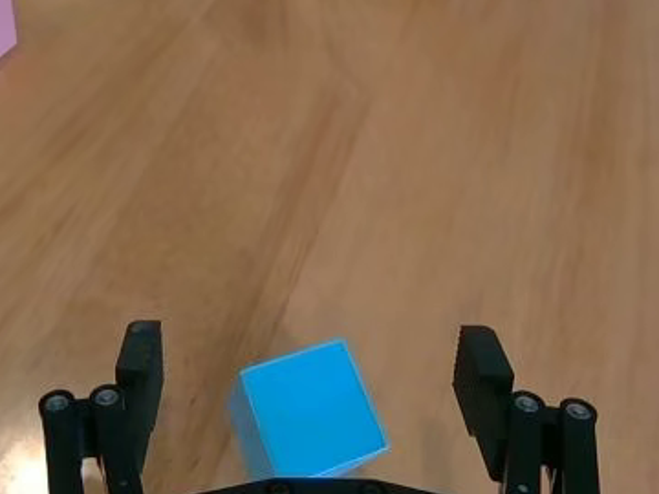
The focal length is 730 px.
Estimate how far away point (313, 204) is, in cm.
25.3
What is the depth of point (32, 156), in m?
0.243
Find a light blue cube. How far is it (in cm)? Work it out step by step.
Location: (302, 410)
Edge pixels: (238, 439), (366, 397)
Span in the image = sqrt((366 - 238)^2 + (439 - 397)^2) = 135 px
Real span ≈ 3.7 cm
Distance = focal length * real span / span in the image = 730 * 3.7 / 135 = 20.0 cm
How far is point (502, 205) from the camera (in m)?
0.267
